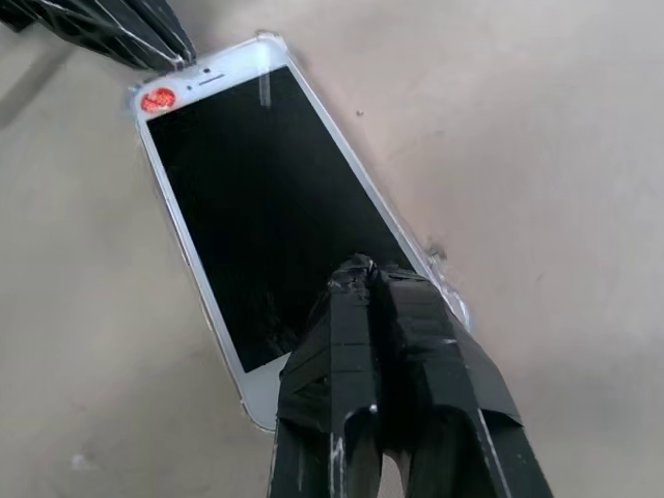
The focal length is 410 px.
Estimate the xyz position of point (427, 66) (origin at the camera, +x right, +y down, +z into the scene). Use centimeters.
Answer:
(3.3, -5.8, 13.0)

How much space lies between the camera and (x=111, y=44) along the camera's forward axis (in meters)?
0.14

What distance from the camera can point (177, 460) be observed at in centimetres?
10.5

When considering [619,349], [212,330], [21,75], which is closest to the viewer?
[619,349]

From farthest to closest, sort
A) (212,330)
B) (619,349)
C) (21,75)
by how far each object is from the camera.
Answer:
(21,75) → (212,330) → (619,349)

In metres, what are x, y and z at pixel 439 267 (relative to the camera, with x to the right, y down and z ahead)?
(0.031, 0.005, 0.111)

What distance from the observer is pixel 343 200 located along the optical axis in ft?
0.41

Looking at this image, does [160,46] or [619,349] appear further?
[160,46]

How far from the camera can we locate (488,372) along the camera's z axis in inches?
2.40

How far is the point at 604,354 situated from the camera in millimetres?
95

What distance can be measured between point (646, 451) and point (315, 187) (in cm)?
10.3

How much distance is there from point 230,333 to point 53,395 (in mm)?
57

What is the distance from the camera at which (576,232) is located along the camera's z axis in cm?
10.6

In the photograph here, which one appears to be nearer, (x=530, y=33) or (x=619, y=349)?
(x=619, y=349)

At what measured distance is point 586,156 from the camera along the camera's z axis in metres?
0.11

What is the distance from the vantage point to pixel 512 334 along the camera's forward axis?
10.0 cm

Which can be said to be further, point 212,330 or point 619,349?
point 212,330

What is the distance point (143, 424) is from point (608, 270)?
0.13 meters

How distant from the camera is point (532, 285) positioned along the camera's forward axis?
0.338 ft

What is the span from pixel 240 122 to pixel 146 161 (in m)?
0.03

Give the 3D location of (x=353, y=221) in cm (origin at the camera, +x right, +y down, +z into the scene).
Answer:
(0.8, -0.8, 12.1)

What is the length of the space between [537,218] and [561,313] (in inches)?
1.02
